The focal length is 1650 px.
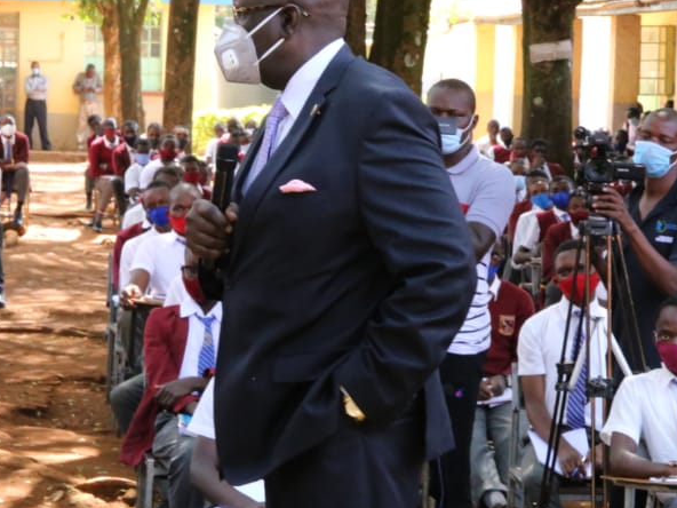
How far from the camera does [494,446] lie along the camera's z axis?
831 cm

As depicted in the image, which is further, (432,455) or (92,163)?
(92,163)

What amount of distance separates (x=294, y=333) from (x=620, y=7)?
2279 centimetres

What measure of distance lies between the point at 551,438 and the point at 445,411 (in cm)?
287

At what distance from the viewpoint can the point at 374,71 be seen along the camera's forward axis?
136 inches

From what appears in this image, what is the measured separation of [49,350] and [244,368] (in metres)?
10.6

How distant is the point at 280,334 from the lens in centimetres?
331

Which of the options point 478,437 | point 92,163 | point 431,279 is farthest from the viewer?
point 92,163

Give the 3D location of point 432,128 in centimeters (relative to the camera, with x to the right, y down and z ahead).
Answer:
(20, -26, 343)

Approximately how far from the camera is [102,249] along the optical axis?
20.9 metres

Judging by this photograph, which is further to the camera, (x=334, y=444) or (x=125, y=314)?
(x=125, y=314)

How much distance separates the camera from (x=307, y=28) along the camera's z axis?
134 inches

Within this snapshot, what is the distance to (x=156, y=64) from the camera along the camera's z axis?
127 ft

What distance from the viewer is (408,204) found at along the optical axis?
10.7 ft

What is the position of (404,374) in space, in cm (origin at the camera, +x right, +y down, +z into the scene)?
(13, 23, 319)

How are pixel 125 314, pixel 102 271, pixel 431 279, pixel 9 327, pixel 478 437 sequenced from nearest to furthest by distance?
1. pixel 431 279
2. pixel 478 437
3. pixel 125 314
4. pixel 9 327
5. pixel 102 271

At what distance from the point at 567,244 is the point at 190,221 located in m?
4.95

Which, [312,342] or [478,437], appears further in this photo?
[478,437]

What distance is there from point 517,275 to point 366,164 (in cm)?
1078

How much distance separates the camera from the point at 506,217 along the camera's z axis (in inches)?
243

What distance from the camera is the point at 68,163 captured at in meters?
35.1

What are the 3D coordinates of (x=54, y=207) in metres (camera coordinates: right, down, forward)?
(-4.42, -0.72, 25.76)

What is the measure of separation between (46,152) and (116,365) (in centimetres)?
2580
